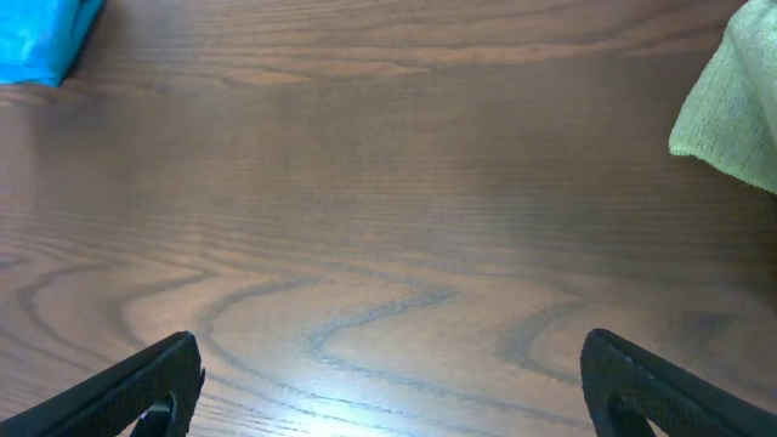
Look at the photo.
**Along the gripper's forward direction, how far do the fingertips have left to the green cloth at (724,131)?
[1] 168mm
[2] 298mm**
1

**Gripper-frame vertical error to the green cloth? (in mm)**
up: 20mm

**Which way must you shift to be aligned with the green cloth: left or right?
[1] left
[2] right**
2

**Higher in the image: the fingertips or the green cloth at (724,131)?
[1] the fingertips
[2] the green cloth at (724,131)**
2

